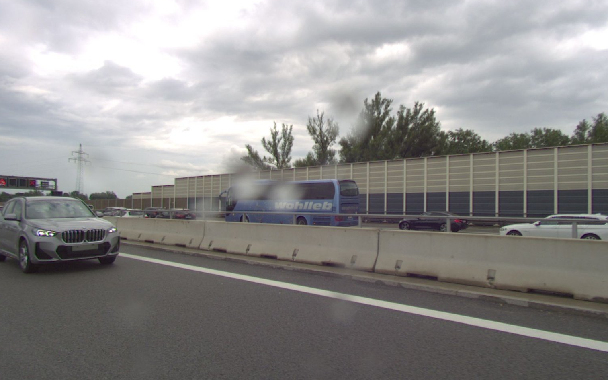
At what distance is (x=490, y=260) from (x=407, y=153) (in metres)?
58.8

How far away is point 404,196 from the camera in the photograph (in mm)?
36334

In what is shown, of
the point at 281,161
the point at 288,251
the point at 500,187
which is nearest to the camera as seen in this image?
the point at 288,251

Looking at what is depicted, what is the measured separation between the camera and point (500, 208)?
3090cm

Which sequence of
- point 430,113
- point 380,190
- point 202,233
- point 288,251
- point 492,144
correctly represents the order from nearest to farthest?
1. point 288,251
2. point 202,233
3. point 380,190
4. point 430,113
5. point 492,144

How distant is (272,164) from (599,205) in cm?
5446

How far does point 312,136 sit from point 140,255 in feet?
175

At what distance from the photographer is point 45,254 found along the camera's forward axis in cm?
1165

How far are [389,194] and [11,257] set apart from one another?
101 ft

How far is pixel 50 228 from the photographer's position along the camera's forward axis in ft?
36.1

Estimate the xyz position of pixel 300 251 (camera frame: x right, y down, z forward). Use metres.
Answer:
(-0.07, 1.37, 9.09)

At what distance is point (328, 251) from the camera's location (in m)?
8.64

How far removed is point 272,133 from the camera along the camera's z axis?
7456cm

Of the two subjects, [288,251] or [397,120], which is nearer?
[288,251]

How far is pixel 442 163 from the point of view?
1350 inches

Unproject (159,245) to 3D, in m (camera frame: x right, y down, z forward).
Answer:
(-4.71, 1.75, 13.13)

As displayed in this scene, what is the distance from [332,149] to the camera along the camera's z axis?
64.1 meters

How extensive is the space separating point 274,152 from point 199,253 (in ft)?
206

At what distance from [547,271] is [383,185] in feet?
107

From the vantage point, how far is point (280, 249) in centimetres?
958

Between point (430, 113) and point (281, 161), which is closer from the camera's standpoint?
point (430, 113)

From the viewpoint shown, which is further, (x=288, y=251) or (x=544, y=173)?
(x=544, y=173)

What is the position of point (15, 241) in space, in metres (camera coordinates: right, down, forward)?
(-7.44, 1.28, 10.49)
